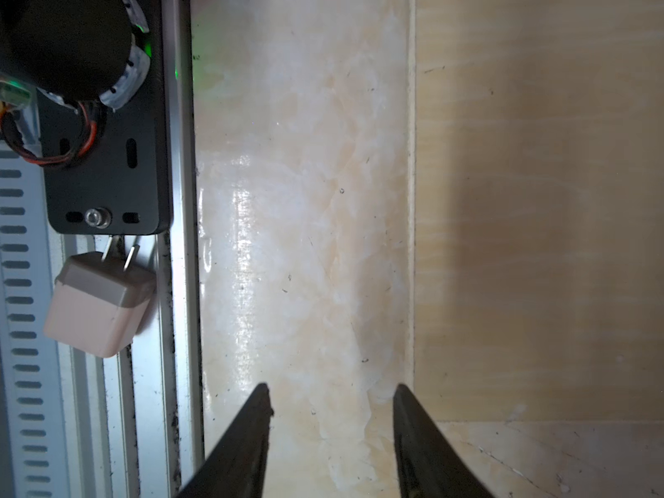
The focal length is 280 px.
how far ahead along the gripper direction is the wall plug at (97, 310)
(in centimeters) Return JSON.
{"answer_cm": 6.1}
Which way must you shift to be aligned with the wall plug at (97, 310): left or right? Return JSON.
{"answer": "left"}
